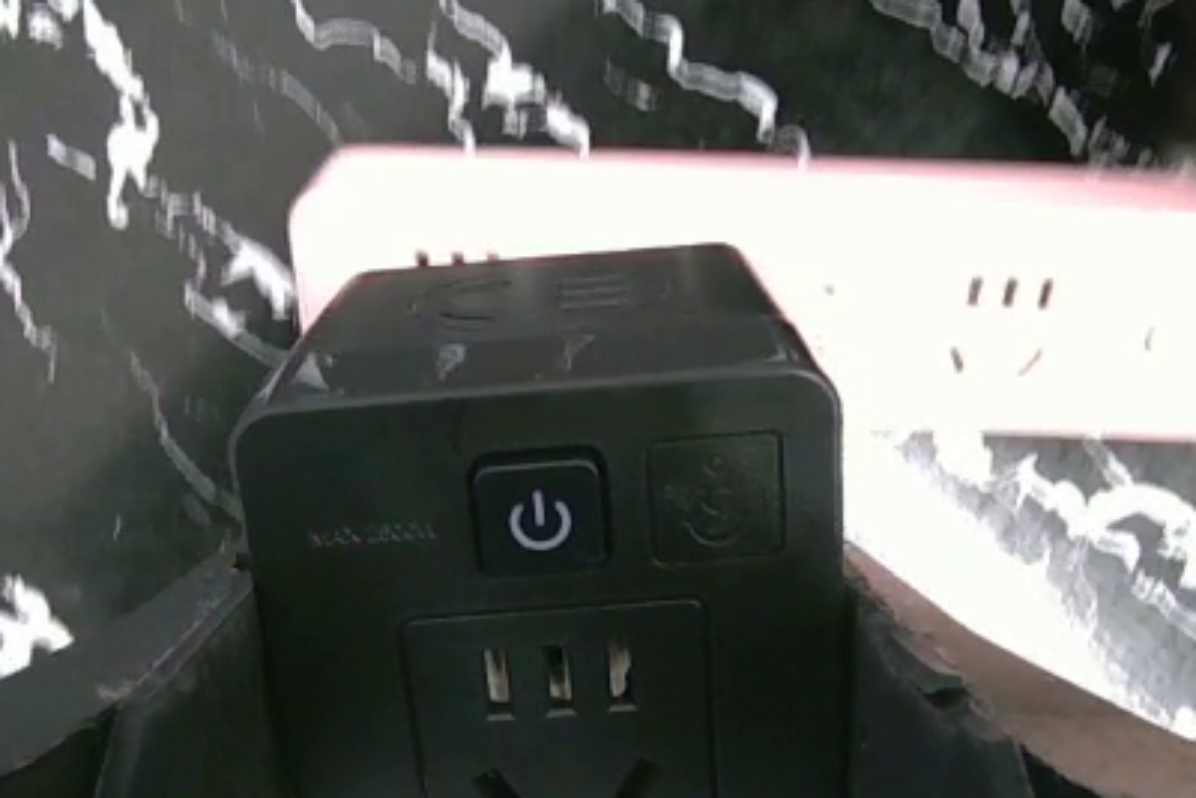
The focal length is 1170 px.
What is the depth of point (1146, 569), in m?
0.249
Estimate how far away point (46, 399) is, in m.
0.243
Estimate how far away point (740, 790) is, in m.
0.124
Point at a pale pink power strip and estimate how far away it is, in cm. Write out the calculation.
Location: (1071, 303)
Opposite edges: (907, 427), (918, 161)
Size in pixels = √((918 - 907)² + (427 - 161)²) = 266 px
Actual size ≈ 5.0 cm
Depth = focal length · actual size / size in pixels = 1170 · 5.0 / 266 = 22.0 cm
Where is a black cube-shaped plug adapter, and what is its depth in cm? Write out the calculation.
Location: (539, 485)
Opposite edges: (259, 595), (840, 550)
Size in pixels = √((840 - 259)² + (595 - 550)²) = 583 px
Actual size ≈ 5.9 cm
Depth = focal length · actual size / size in pixels = 1170 · 5.9 / 583 = 11.8 cm
